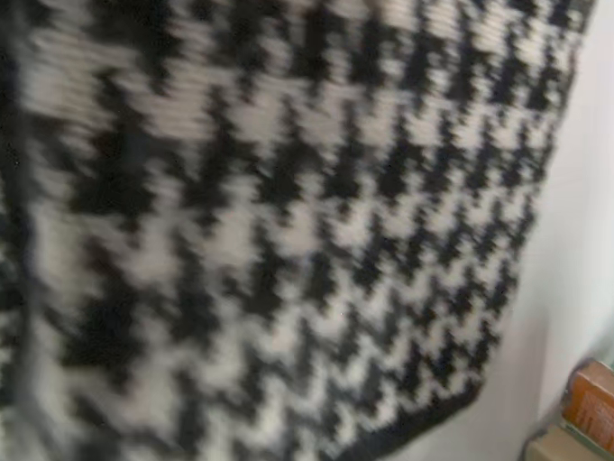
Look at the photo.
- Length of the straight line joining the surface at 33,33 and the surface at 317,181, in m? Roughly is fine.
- 0.06 m
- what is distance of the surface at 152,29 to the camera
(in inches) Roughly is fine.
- 4 in
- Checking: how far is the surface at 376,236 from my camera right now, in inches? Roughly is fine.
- 6 in
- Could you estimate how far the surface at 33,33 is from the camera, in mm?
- 91 mm
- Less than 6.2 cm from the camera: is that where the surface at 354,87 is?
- no
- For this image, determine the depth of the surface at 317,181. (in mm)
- 131 mm
